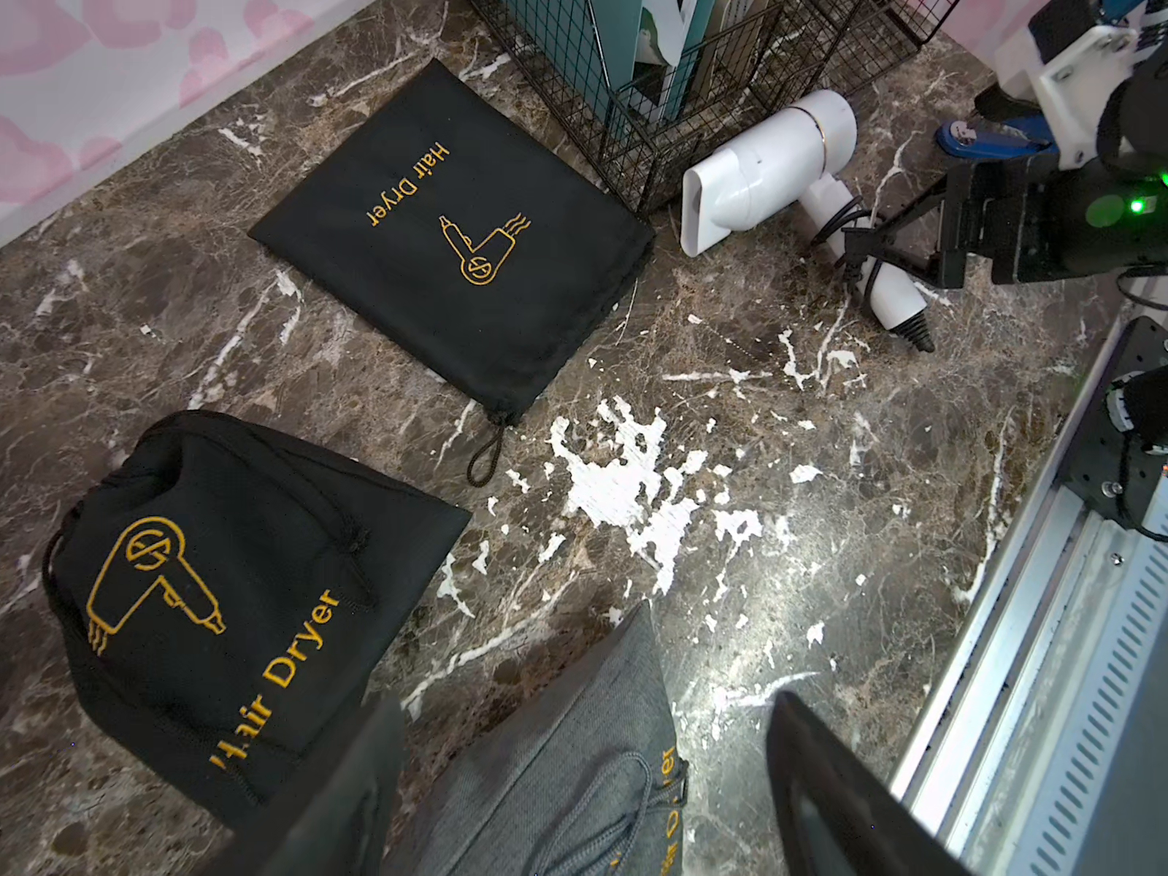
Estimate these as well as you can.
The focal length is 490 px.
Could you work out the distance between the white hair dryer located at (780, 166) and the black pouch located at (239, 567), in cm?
approximately 44.2 cm

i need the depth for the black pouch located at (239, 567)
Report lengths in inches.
approximately 9.9 in

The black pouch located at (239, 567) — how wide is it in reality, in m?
approximately 0.165 m

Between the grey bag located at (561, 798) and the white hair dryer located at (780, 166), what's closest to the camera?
the grey bag

